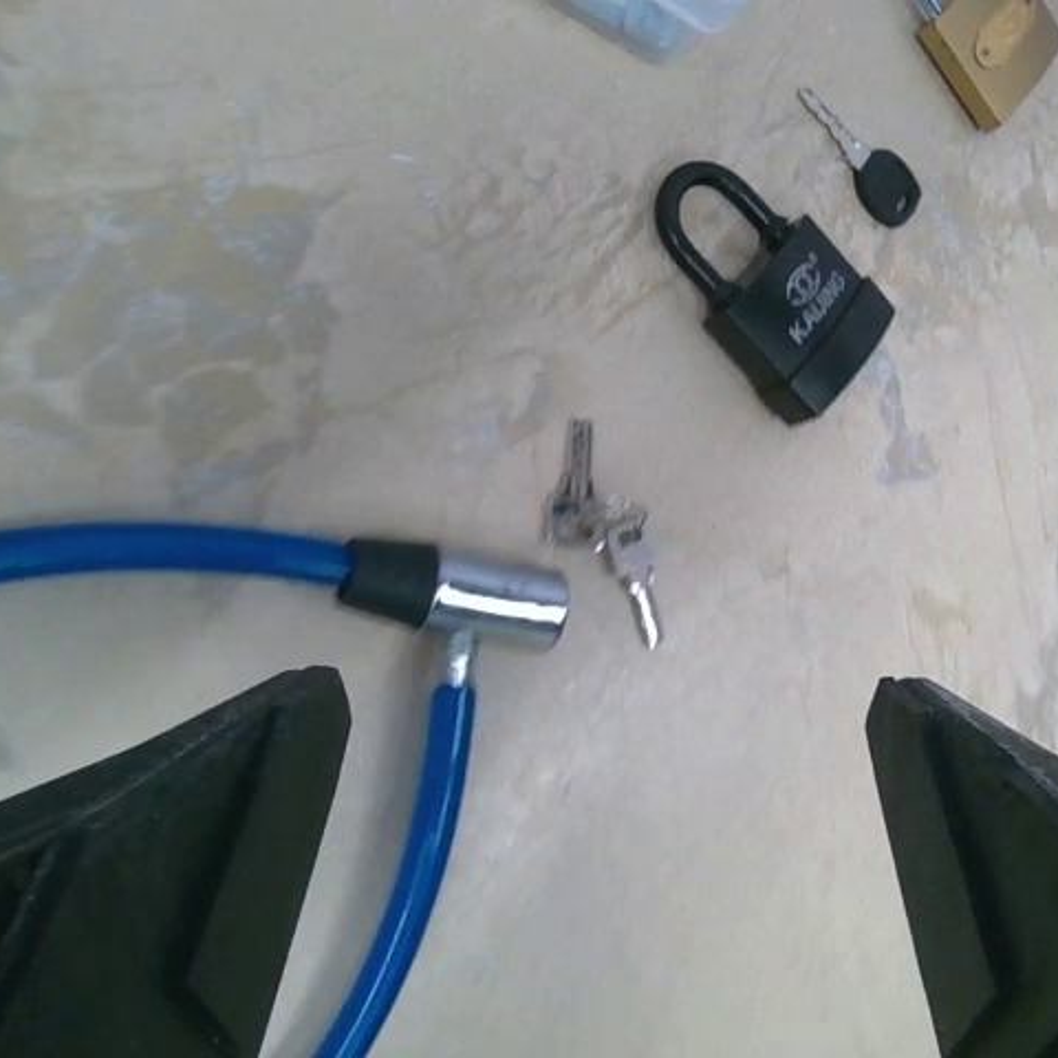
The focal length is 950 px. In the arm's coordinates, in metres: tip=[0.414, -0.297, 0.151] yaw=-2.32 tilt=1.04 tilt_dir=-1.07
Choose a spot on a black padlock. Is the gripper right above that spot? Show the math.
Black padlock: pixel (801, 318)
Going straight down, the gripper lands at: (399, 669)
Error right in the picture ≈ 0.119 m
Error up in the picture ≈ 0.114 m
Picture right, in the arm's axes = (cos(yaw), sin(yaw)) = (cos(-2.32), sin(-2.32)) = (-0.681, -0.732)
Picture up, in the arm's axes = (-sin(yaw), cos(yaw)) = (0.732, -0.681)
Move = error right × picture right + error up × picture up = 0.119 × (-0.681, -0.732) + 0.114 × (0.732, -0.681) = (0.002, -0.165) m
Target = tip + move = (0.414, -0.297) + (0.002, -0.165) = (0.416, -0.462) m
Length of the move = √(0.002² + (-0.165)²) = 0.165 m
Lined up (within 0.02 m)? 0.165 ≥ 0.02, so no
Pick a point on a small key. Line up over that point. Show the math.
Small key: pixel (884, 177)
Going straight down, the gripper lands at: (399, 669)
Error right in the picture ≈ 0.175 m
Error up in the picture ≈ 0.186 m
Picture right, in the arm's axes = (cos(yaw), sin(yaw)) = (cos(-2.32), sin(-2.32)) = (-0.681, -0.732)
Picture up, in the arm's axes = (-sin(yaw), cos(yaw)) = (0.732, -0.681)
Move = error right × picture right + error up × picture up = 0.175 × (-0.681, -0.732) + 0.186 × (0.732, -0.681) = (0.017, -0.255) m
Target = tip + move = (0.414, -0.297) + (0.017, -0.255) = (0.431, -0.552) m
Length of the move = √(0.017² + (-0.255)²) = 0.256 m
Lined up before moving (within 0.02 m)? 0.256 ≥ 0.02, so no
